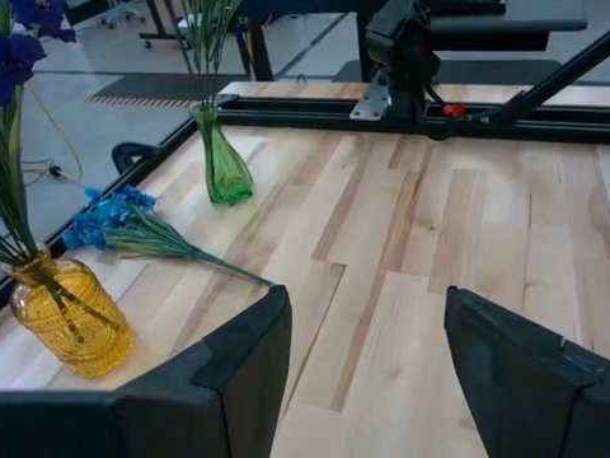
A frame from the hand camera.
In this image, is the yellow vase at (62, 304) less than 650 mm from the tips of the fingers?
yes

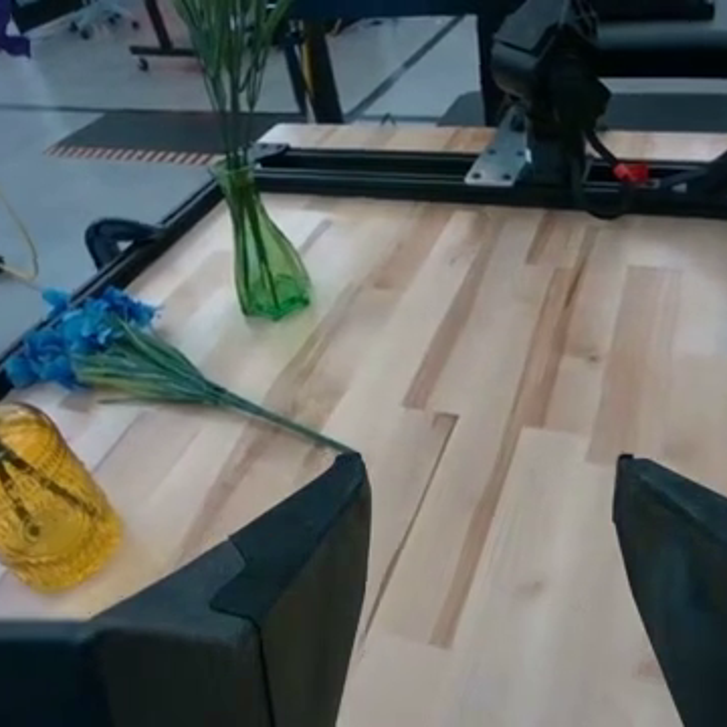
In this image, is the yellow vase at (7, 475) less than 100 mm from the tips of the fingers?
no

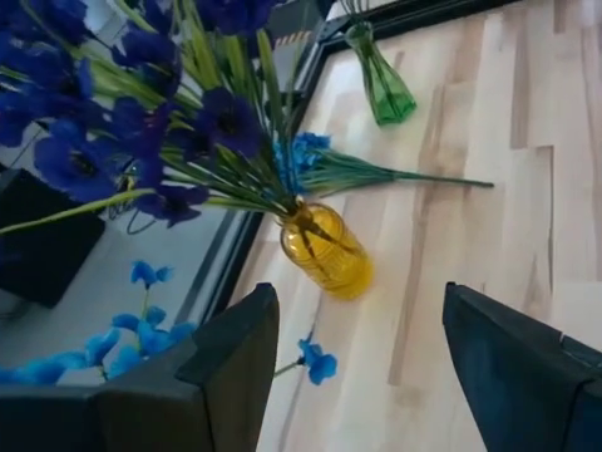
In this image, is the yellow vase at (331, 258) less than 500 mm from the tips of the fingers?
yes

